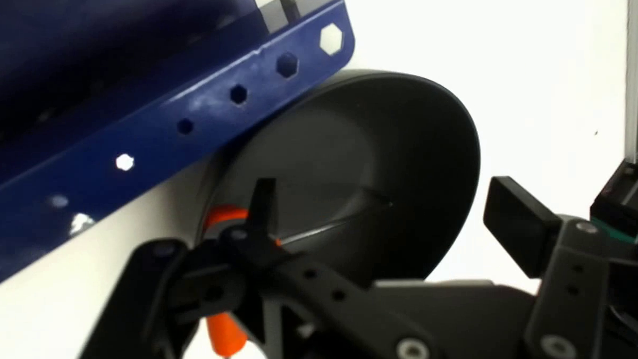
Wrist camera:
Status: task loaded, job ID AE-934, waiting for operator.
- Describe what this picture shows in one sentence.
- Black gripper fingers reach over a dark bowl on a white surface, with an orange-handled tool and a blue piece with a row of holes nearby.
- In this picture, how far from the camera is the spot at pixel (570, 345)?
- about 2.6 in
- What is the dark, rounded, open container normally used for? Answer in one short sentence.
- It is normally used for holding food or small items.
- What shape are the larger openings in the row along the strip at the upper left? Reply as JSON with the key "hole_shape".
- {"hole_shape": "hexagon"}
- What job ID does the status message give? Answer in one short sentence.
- The job ID is AE-934.
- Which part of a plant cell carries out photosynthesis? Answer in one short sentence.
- The chloroplast carries out photosynthesis.
